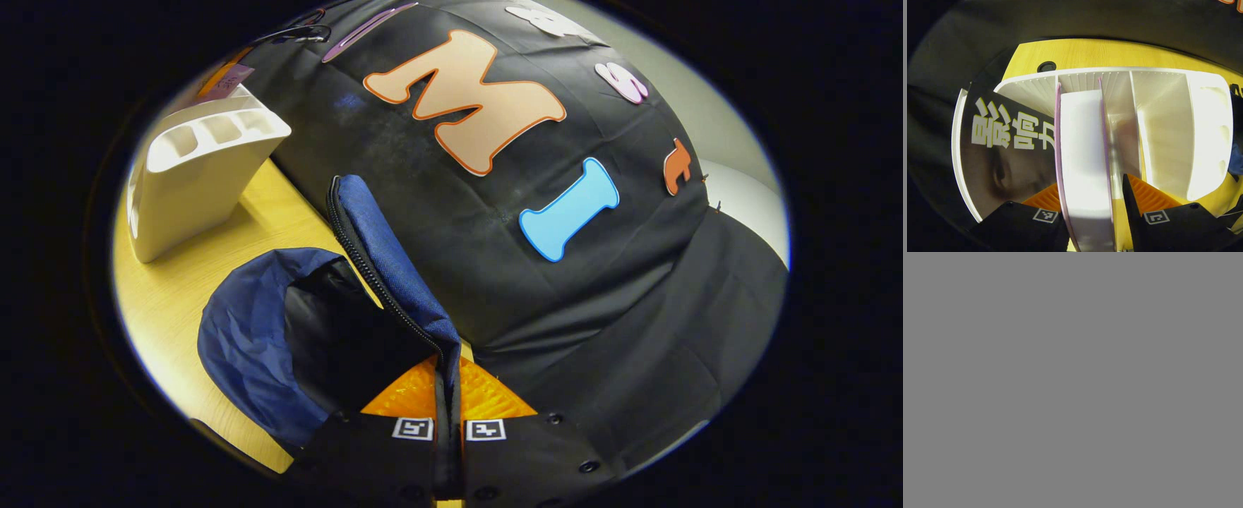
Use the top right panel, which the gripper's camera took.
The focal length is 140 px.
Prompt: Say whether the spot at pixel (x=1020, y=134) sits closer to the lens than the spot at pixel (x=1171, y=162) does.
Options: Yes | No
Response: Yes

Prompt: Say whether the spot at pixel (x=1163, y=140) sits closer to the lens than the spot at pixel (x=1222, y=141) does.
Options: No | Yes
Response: No

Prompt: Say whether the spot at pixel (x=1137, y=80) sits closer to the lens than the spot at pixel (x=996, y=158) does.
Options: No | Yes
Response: No

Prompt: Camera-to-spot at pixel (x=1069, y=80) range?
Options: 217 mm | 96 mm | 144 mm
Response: 144 mm

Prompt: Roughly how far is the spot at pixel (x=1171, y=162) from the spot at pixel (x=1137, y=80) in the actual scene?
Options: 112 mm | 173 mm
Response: 173 mm

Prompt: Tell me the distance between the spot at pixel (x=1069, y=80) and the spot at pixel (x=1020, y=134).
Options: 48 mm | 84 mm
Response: 84 mm

